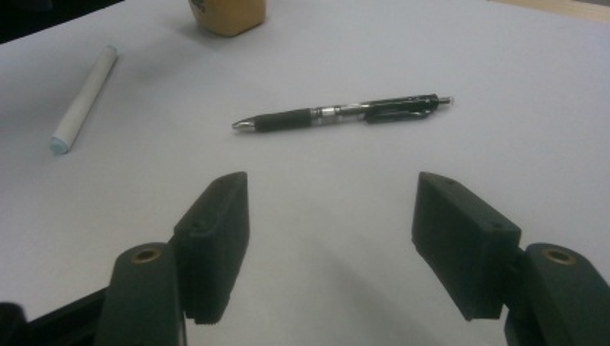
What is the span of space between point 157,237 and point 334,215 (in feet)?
0.319

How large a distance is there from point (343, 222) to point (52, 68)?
0.336 m

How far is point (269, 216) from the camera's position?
0.564ft

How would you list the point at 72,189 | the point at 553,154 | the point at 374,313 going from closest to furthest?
the point at 374,313
the point at 553,154
the point at 72,189

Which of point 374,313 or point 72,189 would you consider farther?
point 72,189

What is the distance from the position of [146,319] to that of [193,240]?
0.019 m

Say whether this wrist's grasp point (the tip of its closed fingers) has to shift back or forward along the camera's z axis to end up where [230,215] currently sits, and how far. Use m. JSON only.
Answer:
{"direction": "back", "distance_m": 0.033}

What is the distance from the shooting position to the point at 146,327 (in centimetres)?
4.7

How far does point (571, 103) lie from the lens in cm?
20.6

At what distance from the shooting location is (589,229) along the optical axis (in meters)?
0.148

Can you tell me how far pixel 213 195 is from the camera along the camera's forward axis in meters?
0.084

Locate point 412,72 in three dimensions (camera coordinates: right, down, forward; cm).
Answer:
(8.6, -7.9, 24.8)

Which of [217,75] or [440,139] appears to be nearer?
[440,139]

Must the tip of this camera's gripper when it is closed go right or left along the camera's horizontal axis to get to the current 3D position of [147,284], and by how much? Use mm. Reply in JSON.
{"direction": "left", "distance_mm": 37}

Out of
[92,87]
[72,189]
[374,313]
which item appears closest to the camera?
[374,313]

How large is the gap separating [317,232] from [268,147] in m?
0.072

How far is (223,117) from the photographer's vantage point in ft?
0.768

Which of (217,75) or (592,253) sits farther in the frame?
(217,75)

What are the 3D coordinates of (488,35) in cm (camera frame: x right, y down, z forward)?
(16.2, -12.1, 27.3)

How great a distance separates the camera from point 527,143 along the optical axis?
0.615 ft

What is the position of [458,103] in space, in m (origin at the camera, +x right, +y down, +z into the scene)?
(0.108, -0.049, 0.218)

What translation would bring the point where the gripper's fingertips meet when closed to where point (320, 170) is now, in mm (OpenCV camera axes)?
(1, -8, 78)

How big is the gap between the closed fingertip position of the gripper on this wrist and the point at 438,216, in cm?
3.9

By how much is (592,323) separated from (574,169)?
0.163 metres

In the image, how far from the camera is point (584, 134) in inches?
7.35

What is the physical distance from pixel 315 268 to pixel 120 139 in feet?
0.578

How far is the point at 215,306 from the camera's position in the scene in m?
0.070
